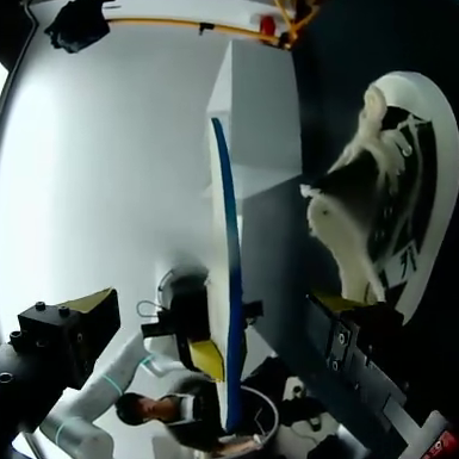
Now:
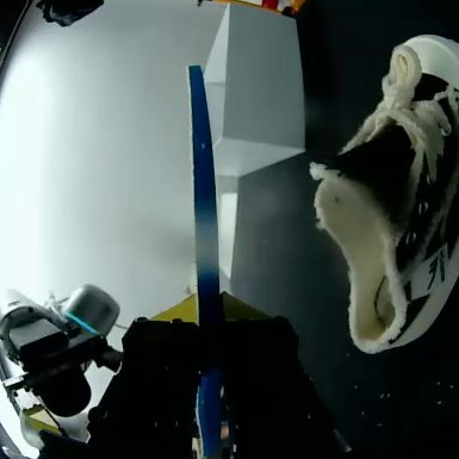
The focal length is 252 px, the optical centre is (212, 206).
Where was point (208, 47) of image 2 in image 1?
[212, 77]
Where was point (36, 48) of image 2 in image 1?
[43, 72]
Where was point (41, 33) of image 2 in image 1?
[48, 58]
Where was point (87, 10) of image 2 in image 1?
[94, 38]
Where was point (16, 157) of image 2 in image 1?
[25, 179]
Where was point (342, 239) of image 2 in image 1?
[331, 243]
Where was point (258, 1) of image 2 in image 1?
[256, 28]
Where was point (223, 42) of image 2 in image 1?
[227, 75]
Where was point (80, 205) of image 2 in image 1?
[89, 228]
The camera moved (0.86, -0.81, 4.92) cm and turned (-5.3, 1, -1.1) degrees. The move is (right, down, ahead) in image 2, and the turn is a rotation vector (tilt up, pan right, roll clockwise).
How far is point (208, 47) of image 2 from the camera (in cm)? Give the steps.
Same point in image 1: (212, 77)
Lens distortion: too large to triangulate
Depth by eye ~ 160.5 cm
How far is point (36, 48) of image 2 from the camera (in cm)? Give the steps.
Same point in image 1: (43, 72)
Lens distortion: too large to triangulate
Depth by eye ~ 142.7 cm
